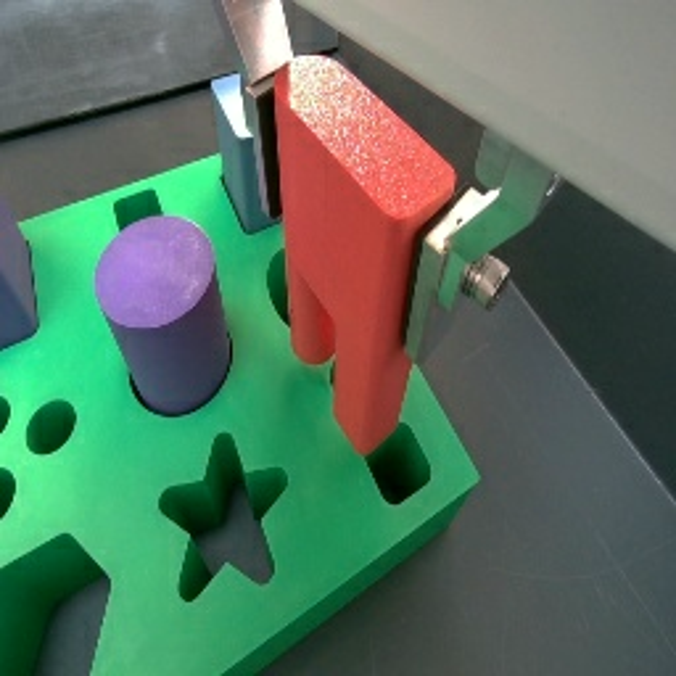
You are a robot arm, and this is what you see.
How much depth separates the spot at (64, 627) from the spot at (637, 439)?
6.0 centimeters

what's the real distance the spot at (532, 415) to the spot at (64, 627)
27.9 centimeters

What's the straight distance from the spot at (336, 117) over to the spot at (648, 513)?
25.6 centimeters

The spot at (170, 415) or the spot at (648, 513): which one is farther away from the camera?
The spot at (648, 513)

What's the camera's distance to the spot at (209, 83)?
42.1 centimeters

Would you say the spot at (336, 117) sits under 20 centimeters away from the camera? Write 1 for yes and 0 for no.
1

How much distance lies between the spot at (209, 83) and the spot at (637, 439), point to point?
43.4 centimeters

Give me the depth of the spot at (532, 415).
26.8 centimeters

